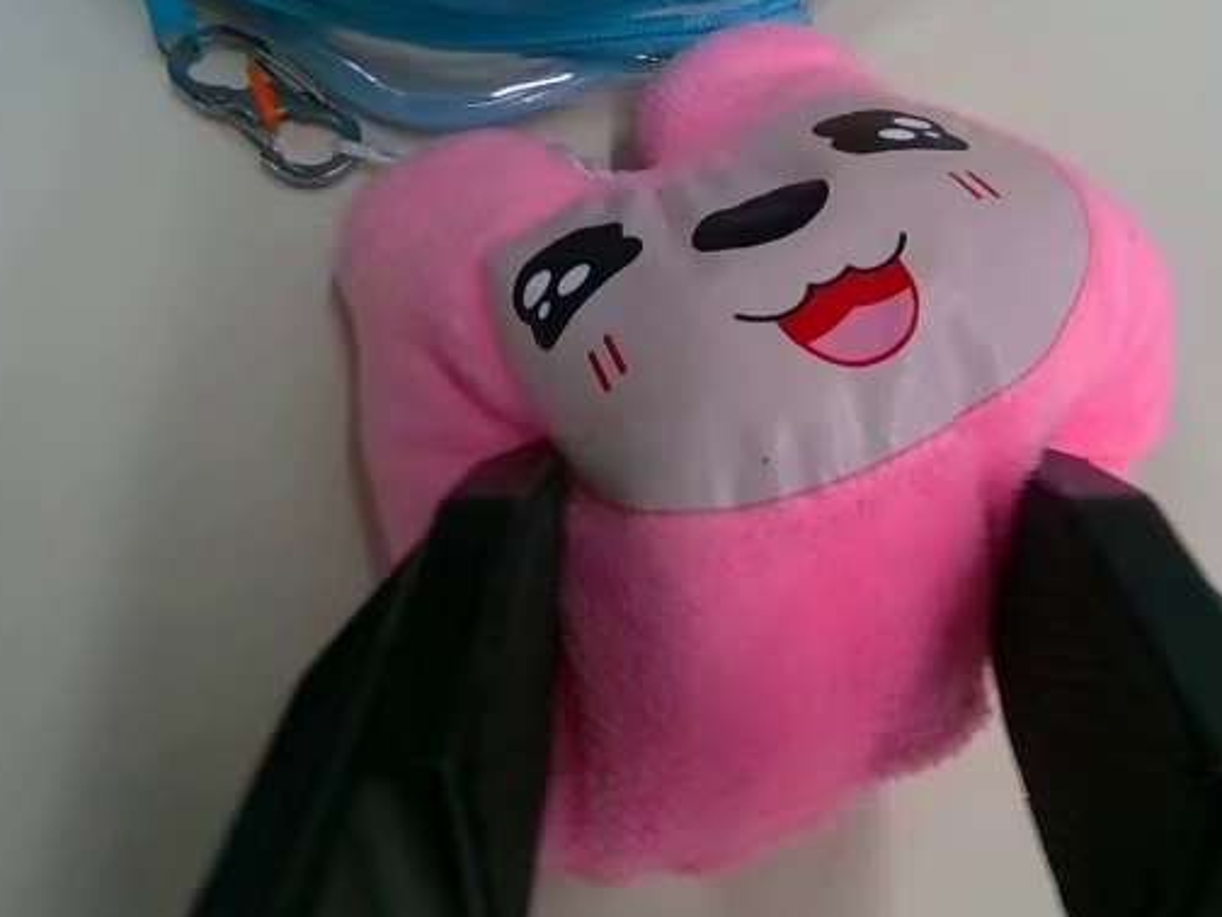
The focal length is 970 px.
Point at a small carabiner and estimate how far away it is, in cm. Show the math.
Position in the image: (277, 98)
Opposite edges: (240, 134), (292, 70)
Span in pixels = sqrt((292 - 240)^2 + (134 - 70)^2) = 82 px
Actual span: about 1.3 cm
Depth = focal length * actual span / span in pixels = 970 * 1.3 / 82 = 15.4 cm
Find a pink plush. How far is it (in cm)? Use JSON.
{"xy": [801, 345], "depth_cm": 8.2}
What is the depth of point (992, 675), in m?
0.086
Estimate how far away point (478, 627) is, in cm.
6.5
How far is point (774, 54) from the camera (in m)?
0.137
